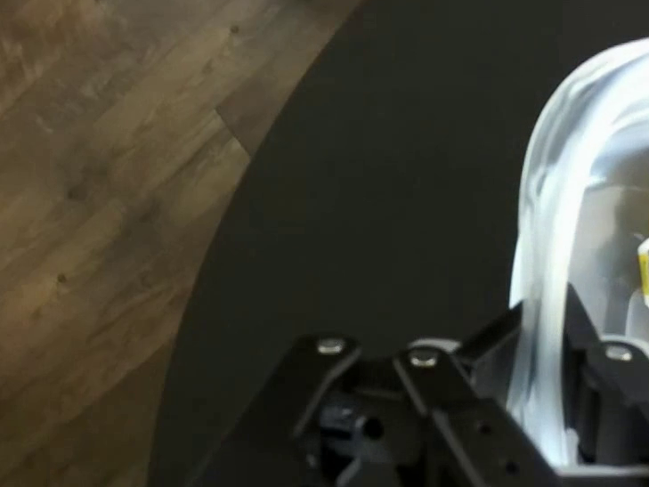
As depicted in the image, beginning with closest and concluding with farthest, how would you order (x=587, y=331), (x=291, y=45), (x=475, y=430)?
(x=475, y=430), (x=587, y=331), (x=291, y=45)

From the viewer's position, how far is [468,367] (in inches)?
4.98

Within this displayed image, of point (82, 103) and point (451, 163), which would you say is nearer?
point (451, 163)

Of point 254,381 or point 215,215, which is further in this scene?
point 215,215

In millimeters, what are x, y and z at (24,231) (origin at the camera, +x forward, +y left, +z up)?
(1433, 597, 21)

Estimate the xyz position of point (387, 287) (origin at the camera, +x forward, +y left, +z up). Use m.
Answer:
(0.399, -0.039, -0.027)

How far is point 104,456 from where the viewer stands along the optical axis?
1.335 metres

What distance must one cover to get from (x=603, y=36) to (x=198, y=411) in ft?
1.125

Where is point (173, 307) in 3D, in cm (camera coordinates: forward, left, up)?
(130.7, 28.4, -12.4)

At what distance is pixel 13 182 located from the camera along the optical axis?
1.451 m

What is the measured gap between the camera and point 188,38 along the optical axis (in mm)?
1340

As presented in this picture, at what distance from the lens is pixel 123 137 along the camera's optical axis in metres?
1.372

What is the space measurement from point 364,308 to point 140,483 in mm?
1063

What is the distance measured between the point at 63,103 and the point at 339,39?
3.748ft

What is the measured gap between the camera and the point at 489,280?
1.234 feet

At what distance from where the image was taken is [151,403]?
1.308 meters

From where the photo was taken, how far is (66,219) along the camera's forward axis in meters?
1.403

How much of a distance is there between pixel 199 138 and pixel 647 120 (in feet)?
3.902

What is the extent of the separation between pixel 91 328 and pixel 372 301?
1084mm

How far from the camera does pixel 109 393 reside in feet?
4.397

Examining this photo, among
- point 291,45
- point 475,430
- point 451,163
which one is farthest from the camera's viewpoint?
point 291,45

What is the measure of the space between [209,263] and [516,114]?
21.8 centimetres
